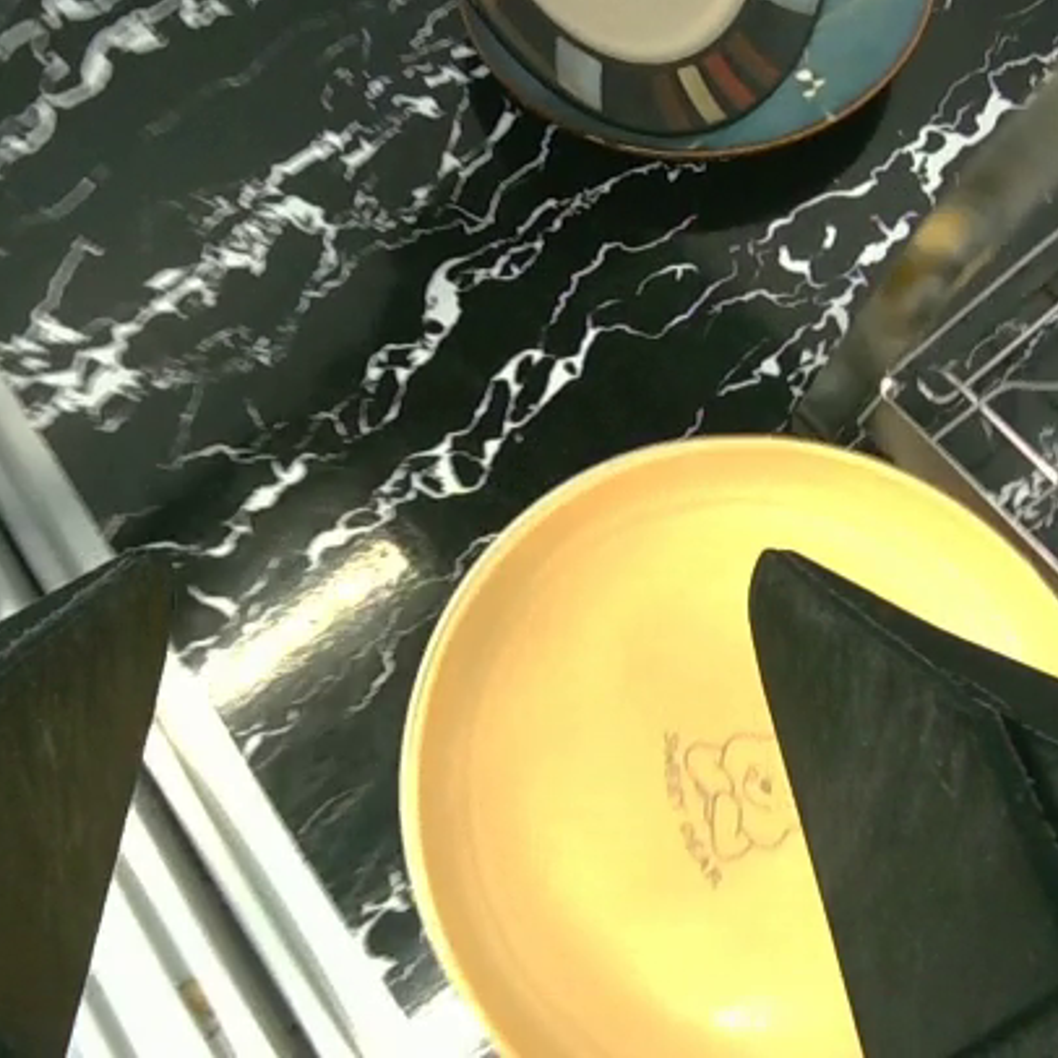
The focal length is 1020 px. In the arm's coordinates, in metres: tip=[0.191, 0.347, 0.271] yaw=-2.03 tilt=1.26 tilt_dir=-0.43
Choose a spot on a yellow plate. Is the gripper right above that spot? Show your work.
Yellow plate: pixel (618, 895)
Where the gripper would land: (526, 718)
Error right in the picture ≈ 0.025 m
Error up in the picture ≈ -0.048 m
Picture right, in the arm's axes = (cos(yaw), sin(yaw)) = (cos(-2.03), sin(-2.03)) = (-0.443, -0.896)
Picture up, in the arm's axes = (-sin(yaw), cos(yaw)) = (0.896, -0.443)
Move = error right × picture right + error up × picture up = 0.025 × (-0.443, -0.896) + (-0.048) × (0.896, -0.443) = (-0.054, -0.001) m
New position = tip + move = (0.191, 0.347) + (-0.054, -0.001) = (0.137, 0.346) m
Distance to move = √((-0.054)² + (-0.001)²) = 0.054 m
Lined up (within 0.02 m)? 0.054 ≥ 0.02, so no
